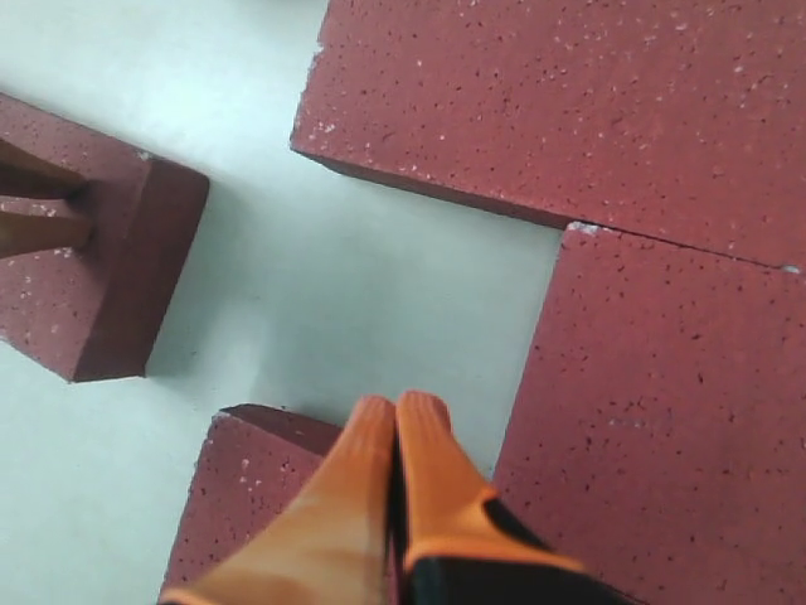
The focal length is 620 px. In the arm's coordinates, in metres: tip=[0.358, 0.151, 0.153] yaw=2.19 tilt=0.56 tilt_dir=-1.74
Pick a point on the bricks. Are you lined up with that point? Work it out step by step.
Bricks: pixel (655, 114)
Spot straight below the gripper: (521, 375)
Error right in the picture ~ 0.045 m
Error up in the picture ~ 0.094 m
Picture right, in the arm's axes = (cos(yaw), sin(yaw)) = (cos(2.19), sin(2.19)) = (-0.580, 0.814)
Picture up, in the arm's axes = (-sin(yaw), cos(yaw)) = (-0.814, -0.580)
Move = error right * picture right + error up * picture up = 0.045 * (-0.580, 0.814) + 0.094 * (-0.814, -0.580) = (-0.103, -0.018) m
Target = tip + move = (0.358, 0.151) + (-0.103, -0.018) = (0.255, 0.133) m
Length of the move = sqrt((-0.103)**2 + (-0.018)**2) = 0.105 m
Lined up (within 0.02 m)? 0.105 >= 0.02, so no
